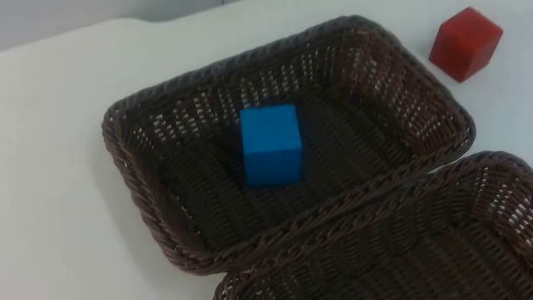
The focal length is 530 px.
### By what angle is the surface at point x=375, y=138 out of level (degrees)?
About 2°.

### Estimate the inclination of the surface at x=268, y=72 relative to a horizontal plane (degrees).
About 73°.

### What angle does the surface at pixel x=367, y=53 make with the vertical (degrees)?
About 28°.

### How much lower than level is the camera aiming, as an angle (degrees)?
About 52°.

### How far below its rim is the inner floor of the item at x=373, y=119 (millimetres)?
About 57 millimetres.

